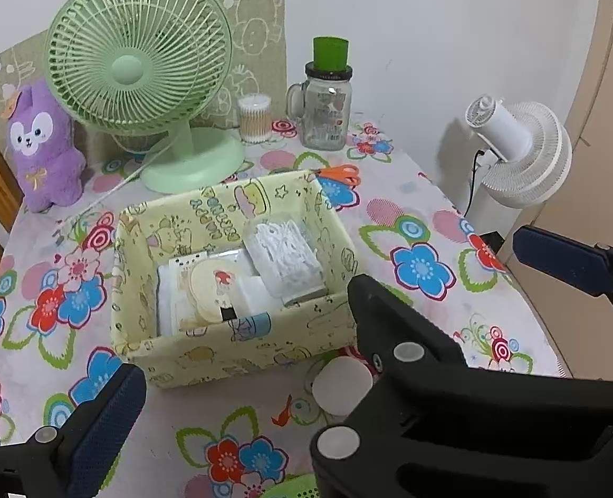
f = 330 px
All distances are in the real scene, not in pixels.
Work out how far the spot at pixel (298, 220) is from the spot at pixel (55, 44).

34.9 cm

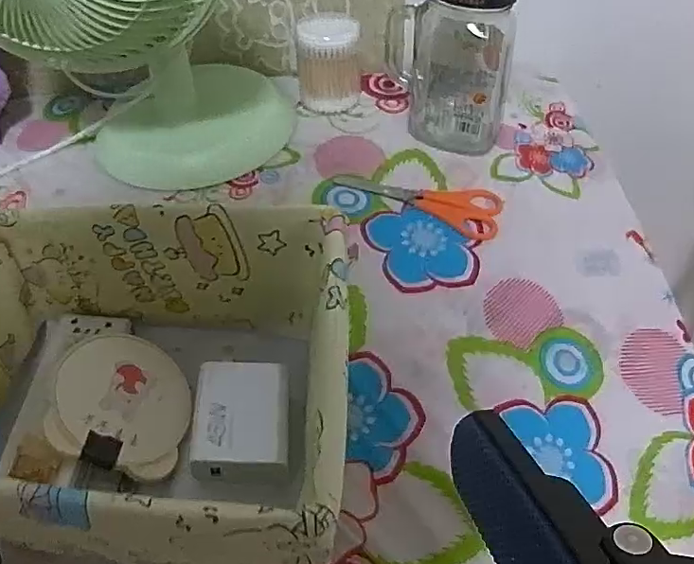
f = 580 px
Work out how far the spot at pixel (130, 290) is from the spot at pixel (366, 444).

15.5 cm

